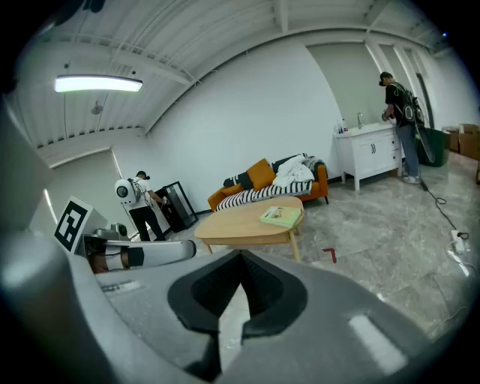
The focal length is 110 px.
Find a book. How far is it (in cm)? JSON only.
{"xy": [282, 217], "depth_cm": 66.7}
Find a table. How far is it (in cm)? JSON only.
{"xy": [234, 228], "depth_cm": 82.4}
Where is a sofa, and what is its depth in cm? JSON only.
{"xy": [261, 173], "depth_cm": 169.5}
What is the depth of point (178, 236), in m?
2.179
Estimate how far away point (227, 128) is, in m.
1.885
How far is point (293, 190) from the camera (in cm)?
126.1
